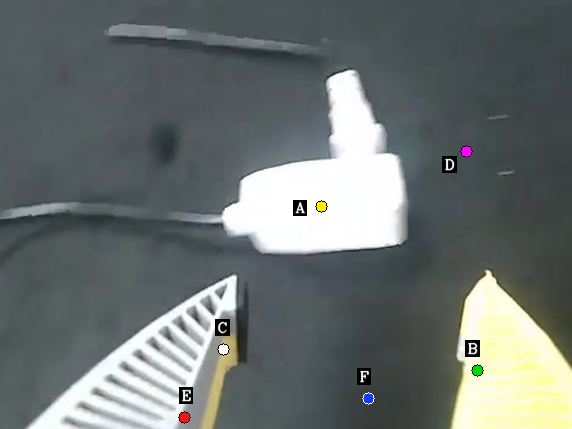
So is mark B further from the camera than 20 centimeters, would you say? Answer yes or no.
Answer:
no
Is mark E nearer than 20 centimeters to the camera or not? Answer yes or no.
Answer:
yes
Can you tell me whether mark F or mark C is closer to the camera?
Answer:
mark C
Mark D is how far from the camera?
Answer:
20.4 centimeters
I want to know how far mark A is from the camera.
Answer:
17.4 centimeters
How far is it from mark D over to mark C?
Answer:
13.4 centimeters
